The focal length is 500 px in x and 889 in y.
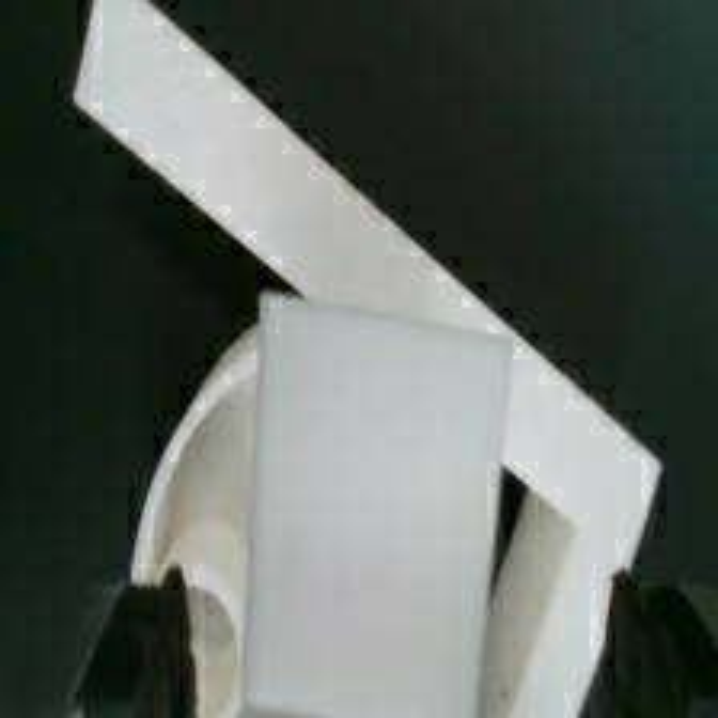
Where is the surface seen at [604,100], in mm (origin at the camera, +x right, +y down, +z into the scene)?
(78, -46, 166)

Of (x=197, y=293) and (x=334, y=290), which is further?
(x=197, y=293)

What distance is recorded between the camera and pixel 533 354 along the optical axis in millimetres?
143

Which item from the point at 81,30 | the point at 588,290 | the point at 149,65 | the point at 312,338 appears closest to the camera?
the point at 312,338

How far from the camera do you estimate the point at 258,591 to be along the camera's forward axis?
0.071m

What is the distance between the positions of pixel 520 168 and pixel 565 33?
0.088 ft

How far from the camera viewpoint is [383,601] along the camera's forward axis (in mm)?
72

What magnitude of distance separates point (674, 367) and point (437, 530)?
0.483 ft

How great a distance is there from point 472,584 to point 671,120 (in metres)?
0.143

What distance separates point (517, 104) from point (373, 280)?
64 mm

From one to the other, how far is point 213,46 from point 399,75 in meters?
0.057

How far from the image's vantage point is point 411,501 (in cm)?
7.1

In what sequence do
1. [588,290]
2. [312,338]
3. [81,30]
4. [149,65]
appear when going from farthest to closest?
[588,290], [81,30], [149,65], [312,338]

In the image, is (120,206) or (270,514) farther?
(120,206)

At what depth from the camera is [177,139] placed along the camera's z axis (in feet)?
0.417

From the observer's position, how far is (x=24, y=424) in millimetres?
162

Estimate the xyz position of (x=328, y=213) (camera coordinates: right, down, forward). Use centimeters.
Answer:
(-0.9, -2.1, 13.2)

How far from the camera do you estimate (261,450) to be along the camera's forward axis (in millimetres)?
69

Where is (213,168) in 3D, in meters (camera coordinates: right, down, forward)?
(-0.038, -0.026, 0.129)

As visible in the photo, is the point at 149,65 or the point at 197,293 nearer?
the point at 149,65

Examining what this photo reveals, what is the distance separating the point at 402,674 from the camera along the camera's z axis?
0.242 ft

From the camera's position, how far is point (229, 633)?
16.8 cm

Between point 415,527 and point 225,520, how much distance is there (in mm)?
107
